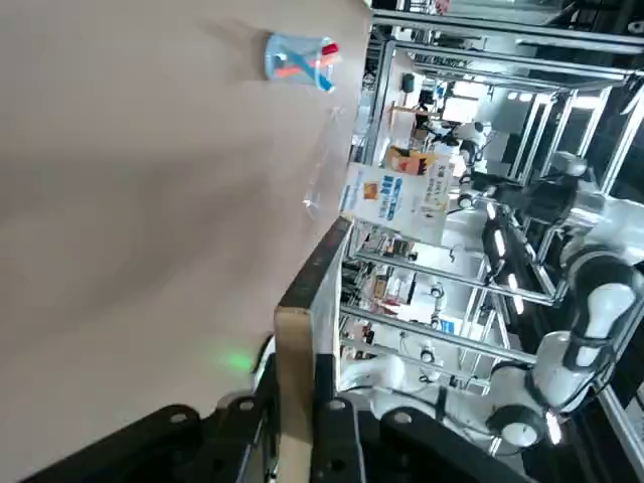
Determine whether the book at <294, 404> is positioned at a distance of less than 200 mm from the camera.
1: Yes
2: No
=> 1
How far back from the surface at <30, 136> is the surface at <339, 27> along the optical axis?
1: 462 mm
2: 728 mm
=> 2
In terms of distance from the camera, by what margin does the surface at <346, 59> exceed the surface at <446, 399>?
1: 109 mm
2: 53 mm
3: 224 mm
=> 3
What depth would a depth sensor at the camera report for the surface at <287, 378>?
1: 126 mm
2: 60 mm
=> 1
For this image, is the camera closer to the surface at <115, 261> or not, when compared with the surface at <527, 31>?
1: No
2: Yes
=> 2
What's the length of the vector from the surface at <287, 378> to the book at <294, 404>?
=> 9 mm
